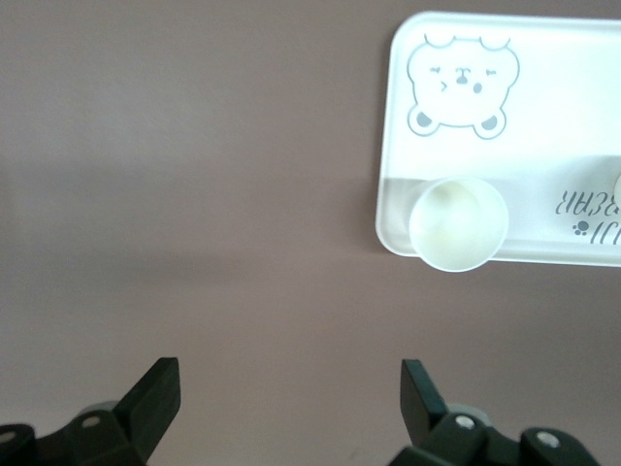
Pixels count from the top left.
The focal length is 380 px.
* **hand move to the tray at [543, 125]:** 22.8 cm to the right / 15.1 cm up / 20.4 cm forward
